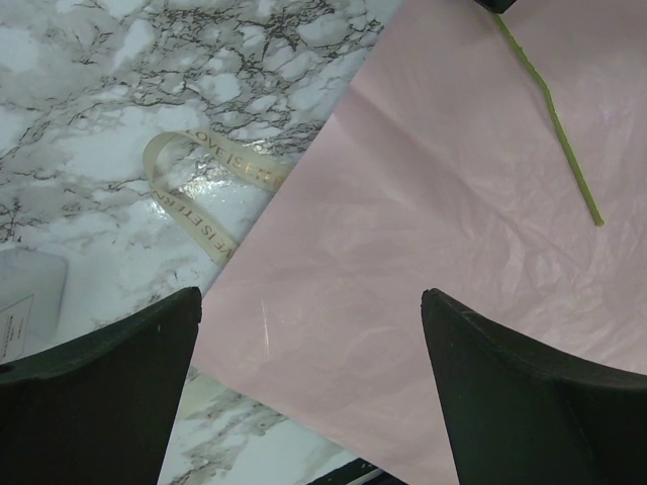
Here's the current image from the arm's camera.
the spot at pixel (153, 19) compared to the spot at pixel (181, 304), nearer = spot at pixel (181, 304)
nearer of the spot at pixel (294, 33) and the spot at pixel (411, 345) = spot at pixel (294, 33)
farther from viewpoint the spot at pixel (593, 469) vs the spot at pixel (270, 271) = spot at pixel (270, 271)
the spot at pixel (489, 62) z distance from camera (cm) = 33.3
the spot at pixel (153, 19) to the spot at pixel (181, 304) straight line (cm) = 26.5
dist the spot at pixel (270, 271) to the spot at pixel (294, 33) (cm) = 19.1
